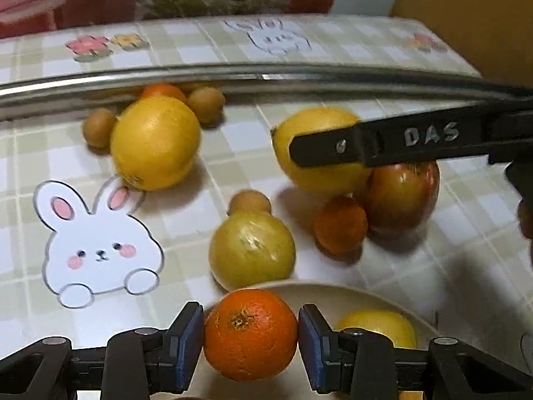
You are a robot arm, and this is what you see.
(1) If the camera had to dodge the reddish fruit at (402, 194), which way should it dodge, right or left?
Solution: left
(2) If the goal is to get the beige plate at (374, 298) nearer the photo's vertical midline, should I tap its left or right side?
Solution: right
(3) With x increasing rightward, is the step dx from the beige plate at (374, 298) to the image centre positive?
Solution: no
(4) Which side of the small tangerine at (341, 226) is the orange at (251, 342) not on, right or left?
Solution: right
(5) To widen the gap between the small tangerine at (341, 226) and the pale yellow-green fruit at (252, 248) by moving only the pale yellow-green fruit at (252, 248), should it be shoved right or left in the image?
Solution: left
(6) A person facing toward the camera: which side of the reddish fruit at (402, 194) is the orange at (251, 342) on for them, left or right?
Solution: right
